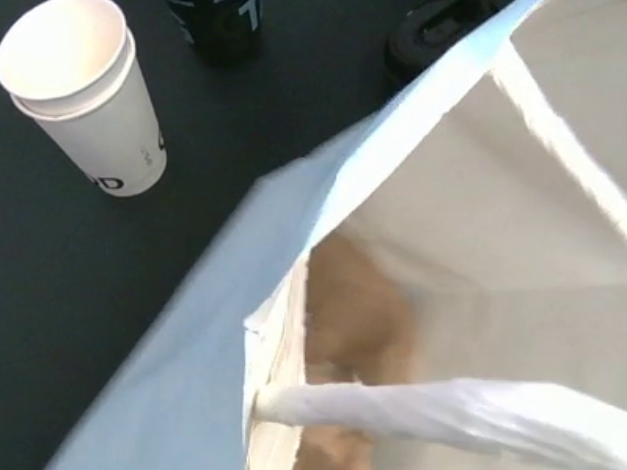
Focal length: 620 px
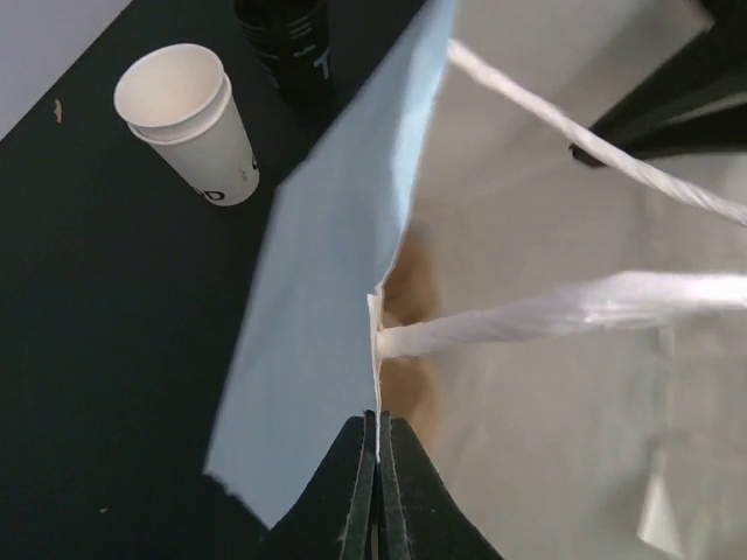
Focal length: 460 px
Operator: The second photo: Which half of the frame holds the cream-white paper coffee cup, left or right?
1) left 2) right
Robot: 1) left
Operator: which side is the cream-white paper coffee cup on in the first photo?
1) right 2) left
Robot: 2) left
